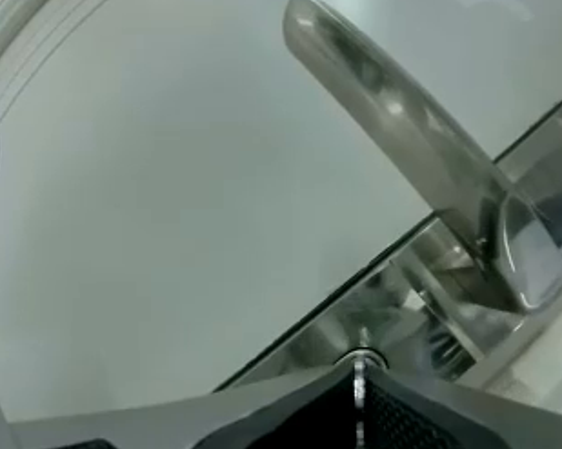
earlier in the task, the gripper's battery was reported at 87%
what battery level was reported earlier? 87%
The white door located at x=177, y=77 — depth? Depth: 19.5 cm.
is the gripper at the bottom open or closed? it looks closed, with the black fingers together.
Say the depth of the plate located at x=321, y=313. Around 12.5 cm.
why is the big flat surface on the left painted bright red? it's not red, it's white
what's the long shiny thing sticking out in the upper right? a metal lever handle
